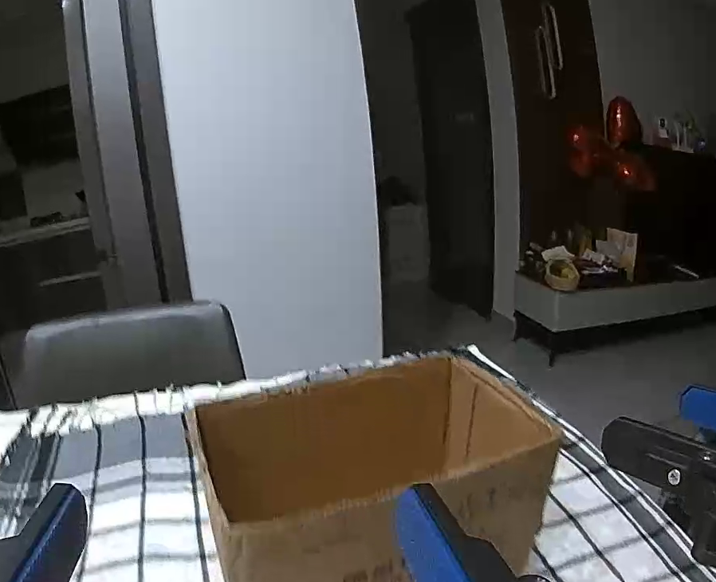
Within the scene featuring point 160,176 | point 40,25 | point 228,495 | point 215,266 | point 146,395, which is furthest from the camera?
point 40,25

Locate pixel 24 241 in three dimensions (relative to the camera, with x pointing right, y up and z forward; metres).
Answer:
(-2.261, 0.423, 2.819)

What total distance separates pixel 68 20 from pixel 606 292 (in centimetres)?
263.0

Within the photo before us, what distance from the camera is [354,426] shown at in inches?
15.70

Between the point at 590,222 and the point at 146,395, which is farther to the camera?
the point at 590,222

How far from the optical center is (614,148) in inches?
96.34

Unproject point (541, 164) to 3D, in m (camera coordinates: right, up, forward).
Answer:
(1.017, 0.694, 2.480)

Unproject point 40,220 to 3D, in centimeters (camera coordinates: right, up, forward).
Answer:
(-229.1, 60.2, 305.4)

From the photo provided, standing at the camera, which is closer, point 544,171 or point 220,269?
point 220,269

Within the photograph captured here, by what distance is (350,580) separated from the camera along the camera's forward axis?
0.26 m

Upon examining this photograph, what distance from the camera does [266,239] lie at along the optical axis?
4.694ft

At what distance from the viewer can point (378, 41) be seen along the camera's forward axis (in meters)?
3.41

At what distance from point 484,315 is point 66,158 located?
3071 millimetres

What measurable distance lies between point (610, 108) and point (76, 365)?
9.651 ft

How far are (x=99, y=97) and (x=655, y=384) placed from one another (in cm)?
266.8

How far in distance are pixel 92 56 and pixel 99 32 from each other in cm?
8.7

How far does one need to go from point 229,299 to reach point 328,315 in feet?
1.05

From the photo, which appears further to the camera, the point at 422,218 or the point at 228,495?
the point at 422,218

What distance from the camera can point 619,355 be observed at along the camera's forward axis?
2.46m

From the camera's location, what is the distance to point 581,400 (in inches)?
79.71

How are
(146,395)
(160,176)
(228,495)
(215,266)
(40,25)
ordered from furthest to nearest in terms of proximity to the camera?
(40,25), (215,266), (160,176), (146,395), (228,495)

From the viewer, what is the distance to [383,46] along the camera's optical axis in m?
3.42

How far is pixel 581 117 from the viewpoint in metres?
2.45
